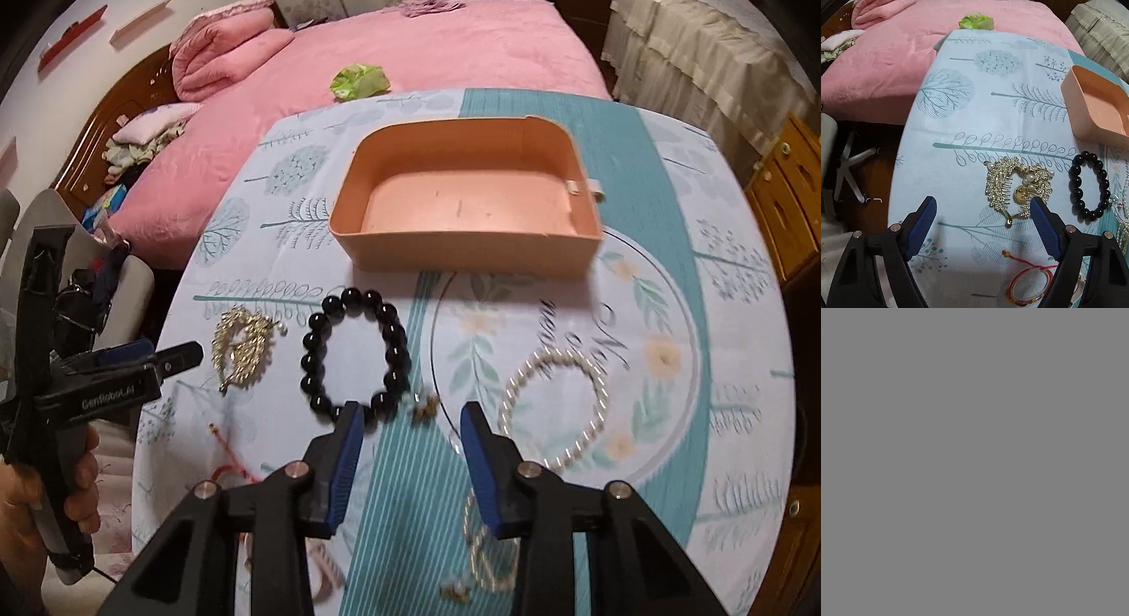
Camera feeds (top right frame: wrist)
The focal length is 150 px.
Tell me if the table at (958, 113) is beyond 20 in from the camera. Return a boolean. False
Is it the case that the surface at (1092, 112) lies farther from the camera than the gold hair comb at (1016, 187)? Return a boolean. True
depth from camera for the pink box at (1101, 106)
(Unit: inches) Approx. 7.7 in.
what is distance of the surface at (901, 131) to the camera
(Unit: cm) Approx. 89.8 cm.
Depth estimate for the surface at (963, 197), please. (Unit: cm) Approx. 15.4 cm.
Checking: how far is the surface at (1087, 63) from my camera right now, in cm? Approx. 24.5 cm.
